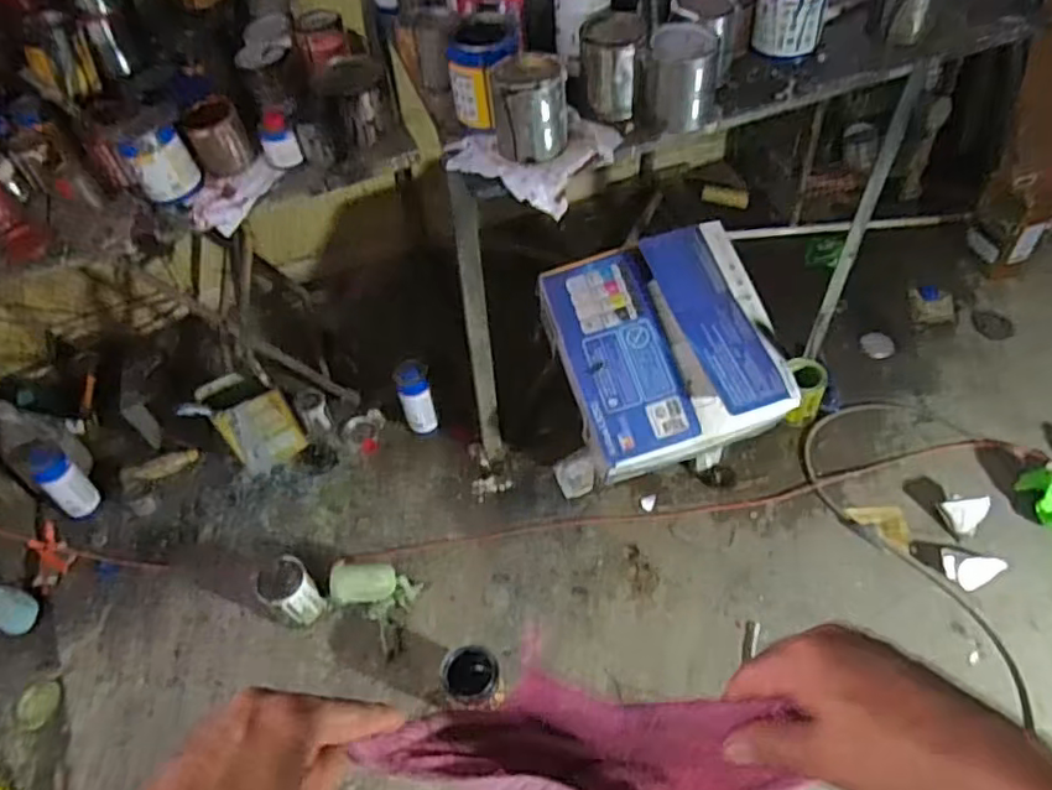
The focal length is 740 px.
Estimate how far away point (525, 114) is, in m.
0.958
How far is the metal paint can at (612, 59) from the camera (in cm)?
106.0
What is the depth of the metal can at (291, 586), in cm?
153.3
